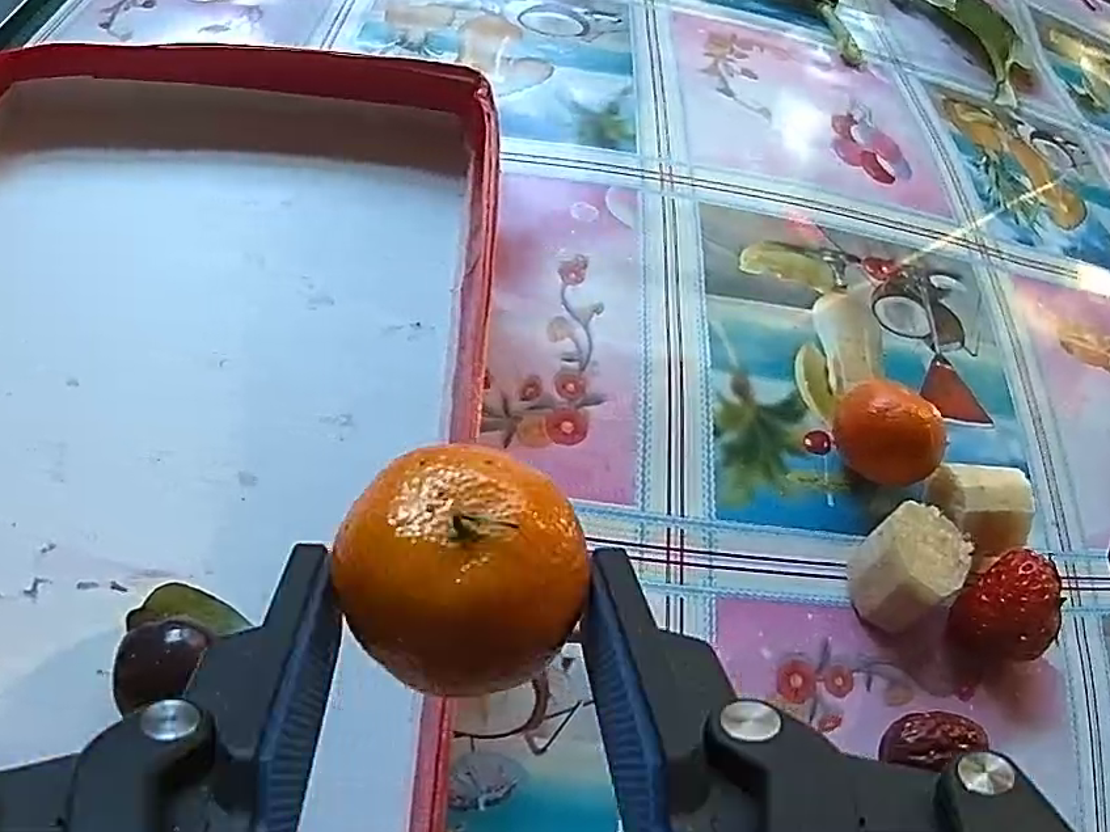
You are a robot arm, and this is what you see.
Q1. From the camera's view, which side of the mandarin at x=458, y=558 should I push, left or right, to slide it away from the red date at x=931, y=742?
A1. Right

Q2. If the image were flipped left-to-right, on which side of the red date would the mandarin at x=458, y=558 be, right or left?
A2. Right

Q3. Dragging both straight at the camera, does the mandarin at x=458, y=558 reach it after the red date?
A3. No

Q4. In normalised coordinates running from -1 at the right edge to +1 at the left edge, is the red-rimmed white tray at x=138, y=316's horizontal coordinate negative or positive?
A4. Positive

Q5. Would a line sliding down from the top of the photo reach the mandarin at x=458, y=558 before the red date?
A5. Yes

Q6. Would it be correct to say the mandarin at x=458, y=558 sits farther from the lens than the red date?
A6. No

